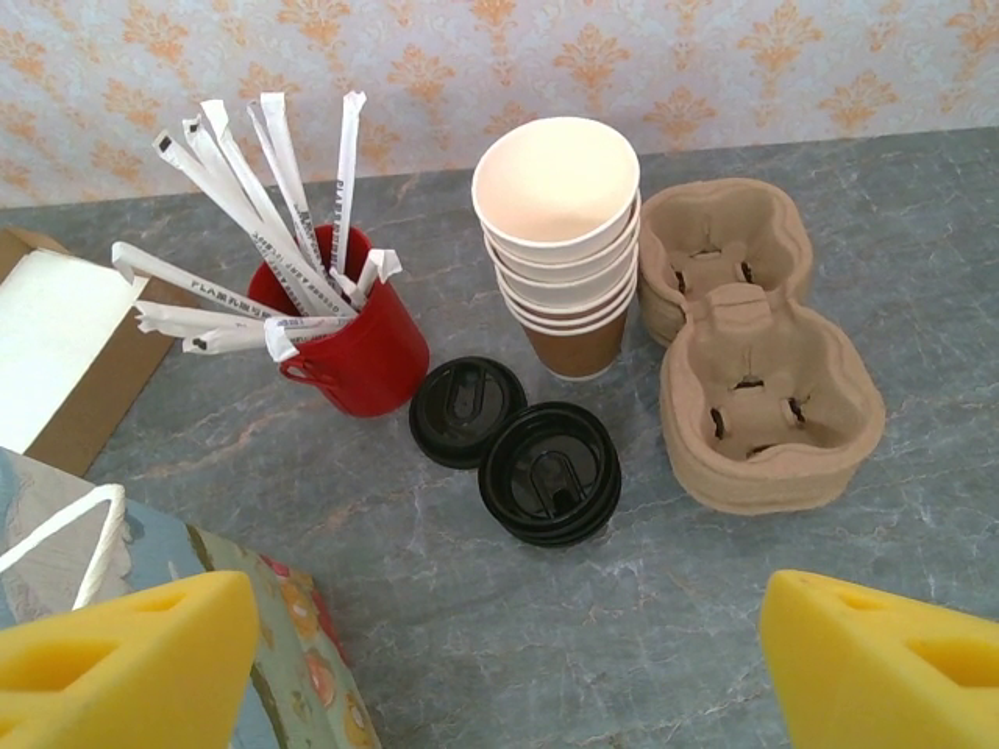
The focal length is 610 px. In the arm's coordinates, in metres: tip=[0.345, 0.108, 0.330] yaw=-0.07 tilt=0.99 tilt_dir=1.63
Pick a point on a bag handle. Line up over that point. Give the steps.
Bag handle: pixel (95, 495)
Going straight down, the gripper lands at: (608, 687)
Gap right in the picture ≈ -0.106 m
Gap up in the picture ≈ 0.031 m
Picture right, in the arm's axes = (cos(yaw), sin(yaw)) = (cos(-0.07), sin(-0.07)) = (0.998, -0.070)
Picture up, in the arm's axes = (-sin(yaw), cos(yaw)) = (0.070, 0.998)
Move = gap right * picture right + gap up * picture up = -0.106 * (0.998, -0.070) + 0.031 * (0.070, 0.998) = (-0.104, 0.038) m
Goal = tip + move = (0.345, 0.108) + (-0.104, 0.038) = (0.241, 0.146) m
Distance to move = sqrt((-0.104)^2 + 0.038^2) = 0.111 m
Lined up to begin with (within 0.02 m)? 0.111 >= 0.02, so no
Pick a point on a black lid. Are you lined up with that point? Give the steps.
Black lid: pixel (465, 398)
Going straight down, the gripper lands at: (608, 687)
Gap right in the picture ≈ -0.089 m
Gap up in the picture ≈ 0.192 m
Picture right, in the arm's axes = (cos(yaw), sin(yaw)) = (cos(-0.07), sin(-0.07)) = (0.998, -0.070)
Picture up, in the arm's axes = (-sin(yaw), cos(yaw)) = (0.070, 0.998)
Move = gap right * picture right + gap up * picture up = -0.089 * (0.998, -0.070) + 0.192 * (0.070, 0.998) = (-0.075, 0.198) m
Goal = tip + move = (0.345, 0.108) + (-0.075, 0.198) = (0.270, 0.306) m
Distance to move = sqrt((-0.075)^2 + 0.198^2) = 0.212 m
Lined up (within 0.02 m)? 0.212 >= 0.02, so no
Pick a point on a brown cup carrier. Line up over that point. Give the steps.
Brown cup carrier: pixel (771, 406)
Going straight down, the gripper lands at: (608, 687)
Gap right in the picture ≈ 0.112 m
Gap up in the picture ≈ 0.147 m
Picture right, in the arm's axes = (cos(yaw), sin(yaw)) = (cos(-0.07), sin(-0.07)) = (0.998, -0.070)
Picture up, in the arm's axes = (-sin(yaw), cos(yaw)) = (0.070, 0.998)
Move = gap right * picture right + gap up * picture up = 0.112 * (0.998, -0.070) + 0.147 * (0.070, 0.998) = (0.122, 0.139) m
Goal = tip + move = (0.345, 0.108) + (0.122, 0.139) = (0.467, 0.247) m
Distance to move = sqrt(0.122^2 + 0.139^2) = 0.185 m
Lined up to begin with (within 0.02 m)? 0.185 >= 0.02, so no
